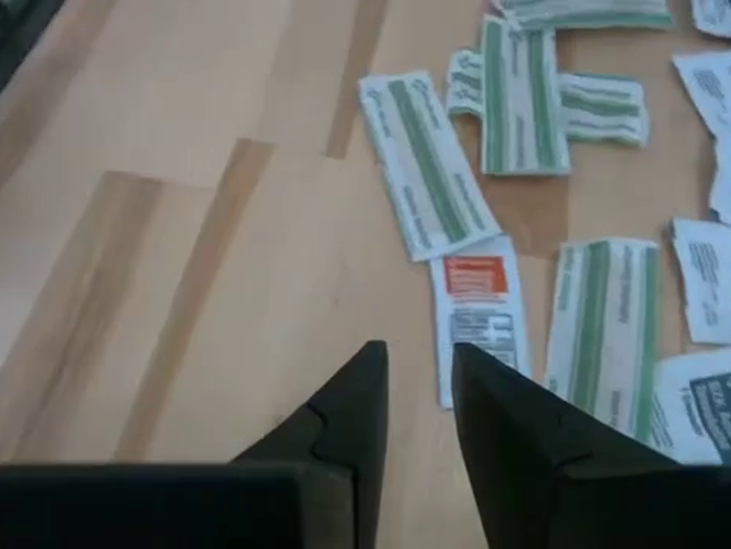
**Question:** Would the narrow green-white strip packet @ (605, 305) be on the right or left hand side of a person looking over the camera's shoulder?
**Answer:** right

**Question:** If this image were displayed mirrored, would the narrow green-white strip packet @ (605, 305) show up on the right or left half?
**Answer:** left

